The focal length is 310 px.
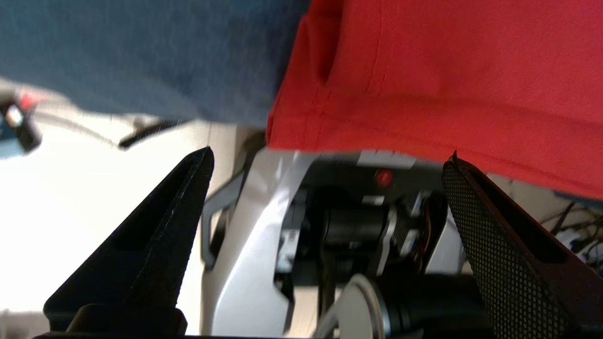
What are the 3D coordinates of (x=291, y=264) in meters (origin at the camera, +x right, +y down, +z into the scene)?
(-0.021, 0.196, 0.643)

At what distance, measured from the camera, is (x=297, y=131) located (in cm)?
13.8

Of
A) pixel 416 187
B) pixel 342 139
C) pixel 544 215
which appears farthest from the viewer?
pixel 544 215

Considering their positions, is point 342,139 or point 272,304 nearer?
point 342,139

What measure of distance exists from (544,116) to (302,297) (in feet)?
2.327

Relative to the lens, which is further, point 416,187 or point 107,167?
point 107,167

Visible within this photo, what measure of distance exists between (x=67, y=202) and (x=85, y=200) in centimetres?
3.8

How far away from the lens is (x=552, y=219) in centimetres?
101.3

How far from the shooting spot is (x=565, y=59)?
119 mm

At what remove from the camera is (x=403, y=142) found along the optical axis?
0.482 ft

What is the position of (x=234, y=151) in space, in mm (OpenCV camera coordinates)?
(-155, -41, 724)

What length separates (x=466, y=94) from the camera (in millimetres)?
123

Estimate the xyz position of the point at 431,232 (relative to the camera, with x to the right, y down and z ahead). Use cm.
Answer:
(26.6, 13.0, 63.4)

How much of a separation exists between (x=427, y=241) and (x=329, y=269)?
0.213 metres

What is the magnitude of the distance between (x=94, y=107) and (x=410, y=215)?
581 millimetres

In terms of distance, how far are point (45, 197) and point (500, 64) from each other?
2.861ft

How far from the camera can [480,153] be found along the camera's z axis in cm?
15.5

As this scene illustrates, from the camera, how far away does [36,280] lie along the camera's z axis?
30.88 inches

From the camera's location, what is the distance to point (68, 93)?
146mm

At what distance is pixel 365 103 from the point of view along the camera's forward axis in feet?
0.427

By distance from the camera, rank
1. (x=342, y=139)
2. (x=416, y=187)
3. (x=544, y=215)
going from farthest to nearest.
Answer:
(x=544, y=215) > (x=416, y=187) > (x=342, y=139)

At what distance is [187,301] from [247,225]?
53.3 centimetres
